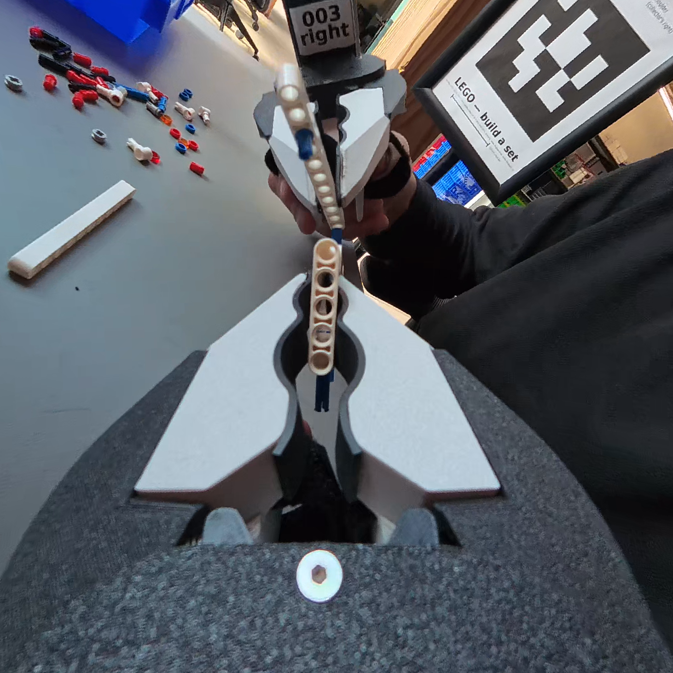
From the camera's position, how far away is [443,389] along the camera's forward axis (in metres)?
0.086

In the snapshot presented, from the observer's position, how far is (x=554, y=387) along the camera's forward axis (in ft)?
0.929

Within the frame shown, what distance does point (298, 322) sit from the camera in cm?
10.6

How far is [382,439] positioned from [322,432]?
13.8 cm

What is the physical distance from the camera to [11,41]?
0.211 metres

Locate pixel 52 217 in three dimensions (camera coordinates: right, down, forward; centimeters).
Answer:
(-13.4, -5.6, 16.8)

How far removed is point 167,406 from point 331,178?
0.108 m

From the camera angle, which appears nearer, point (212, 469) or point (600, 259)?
point (212, 469)

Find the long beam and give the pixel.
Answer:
[316, 163]

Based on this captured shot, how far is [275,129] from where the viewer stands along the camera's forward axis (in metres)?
0.196

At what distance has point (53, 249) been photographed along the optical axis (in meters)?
0.152

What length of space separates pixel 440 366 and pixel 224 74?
1.493ft

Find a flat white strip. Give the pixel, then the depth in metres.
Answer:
[72, 228], 0.163 metres

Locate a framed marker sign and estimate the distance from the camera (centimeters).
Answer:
(577, 43), 49.1 centimeters

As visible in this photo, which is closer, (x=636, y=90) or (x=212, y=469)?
(x=212, y=469)

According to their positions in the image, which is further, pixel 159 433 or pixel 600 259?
pixel 600 259

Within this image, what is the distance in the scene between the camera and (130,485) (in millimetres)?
65

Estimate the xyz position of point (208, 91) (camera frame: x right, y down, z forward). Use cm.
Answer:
(-12.7, -24.2, 35.0)

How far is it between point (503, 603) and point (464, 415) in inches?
1.40

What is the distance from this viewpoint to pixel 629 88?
0.480 m

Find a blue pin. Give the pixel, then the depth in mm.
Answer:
(322, 395), 125 mm
